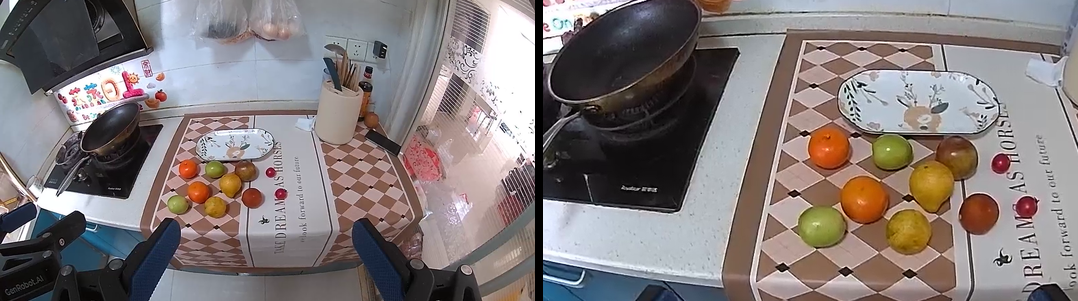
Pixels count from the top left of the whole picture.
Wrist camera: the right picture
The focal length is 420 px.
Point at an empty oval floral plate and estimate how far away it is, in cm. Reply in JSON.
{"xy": [918, 102], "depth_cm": 71.6}
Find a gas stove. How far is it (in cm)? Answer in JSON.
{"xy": [588, 138], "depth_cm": 68.3}
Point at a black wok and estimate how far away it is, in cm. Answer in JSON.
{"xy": [625, 58], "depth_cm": 73.2}
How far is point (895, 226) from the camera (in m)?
0.523
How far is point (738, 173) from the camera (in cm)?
63.4
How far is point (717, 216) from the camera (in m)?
0.585
